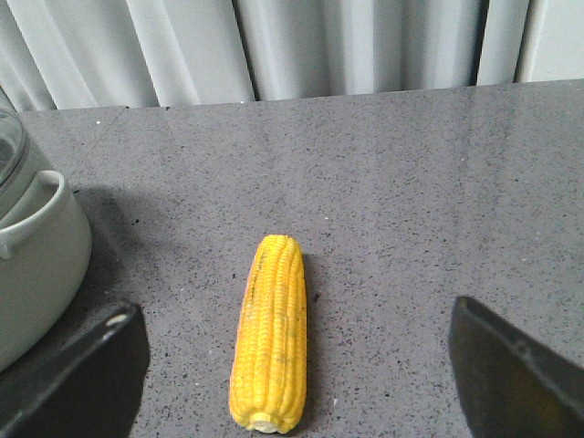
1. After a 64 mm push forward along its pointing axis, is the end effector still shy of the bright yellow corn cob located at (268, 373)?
yes
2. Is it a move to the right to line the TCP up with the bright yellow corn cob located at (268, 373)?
no
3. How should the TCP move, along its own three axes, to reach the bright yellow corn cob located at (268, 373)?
16 mm left, 123 mm down, 127 mm forward
